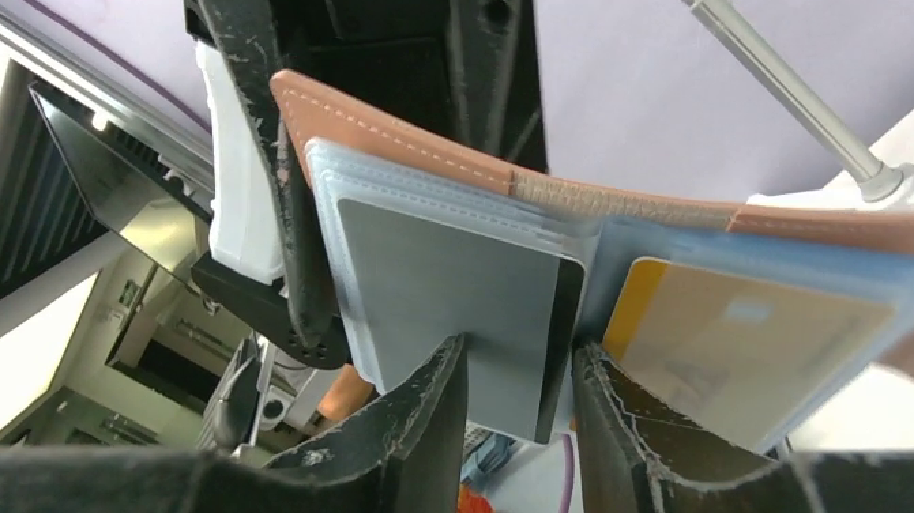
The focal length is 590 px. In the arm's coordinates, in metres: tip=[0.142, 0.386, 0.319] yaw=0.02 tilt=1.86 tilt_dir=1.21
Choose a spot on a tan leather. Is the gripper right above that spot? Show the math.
Tan leather: pixel (309, 112)
Spot straight below the gripper: (519, 344)
Gap right in the picture ≈ 0.019 m (as if seen from straight overhead; perspective puts the point's pixel left of the landing spot)
Gap up in the picture ≈ -0.007 m (as if seen from straight overhead; perspective puts the point's pixel above the landing spot)
Picture right, in the arm's axes = (cos(yaw), sin(yaw)) = (cos(0.02), sin(0.02)) = (1.000, 0.020)
Picture up, in the arm's axes = (-sin(yaw), cos(yaw)) = (-0.020, 1.000)
Move = gap right × picture right + gap up × picture up = 0.019 × (1.000, 0.020) + (-0.007) × (-0.020, 1.000) = (0.019, -0.007) m
Target = tip + move = (0.142, 0.386) + (0.019, -0.007) = (0.161, 0.379) m
Length of the move = √(0.019² + (-0.007)²) = 0.02025 m
Lined up (within 0.02 m)? 0.02025 ≥ 0.02, so no
